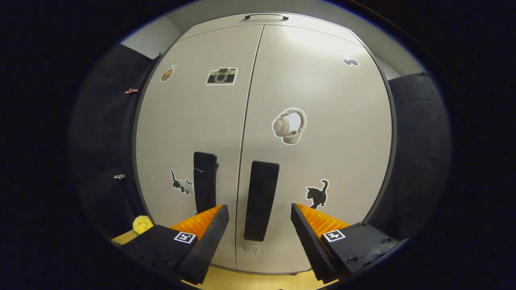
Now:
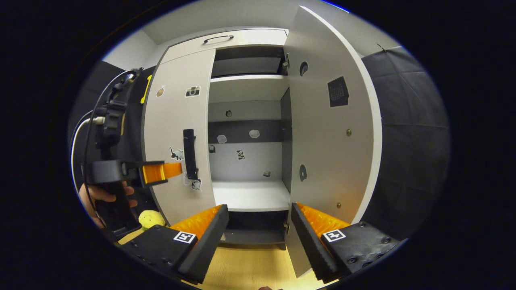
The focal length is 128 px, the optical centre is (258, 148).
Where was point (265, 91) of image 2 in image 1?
hidden
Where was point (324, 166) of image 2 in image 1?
hidden
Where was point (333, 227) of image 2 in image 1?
on the gripper
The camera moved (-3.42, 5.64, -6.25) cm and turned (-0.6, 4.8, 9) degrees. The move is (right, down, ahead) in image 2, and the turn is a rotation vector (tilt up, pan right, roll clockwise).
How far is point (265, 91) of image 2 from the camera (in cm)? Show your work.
Same point in image 1: hidden, so can't triangulate
Depth ≈ 47.9 cm
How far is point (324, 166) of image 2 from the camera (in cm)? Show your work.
Same point in image 1: hidden, so can't triangulate
Depth ≈ 16.9 cm
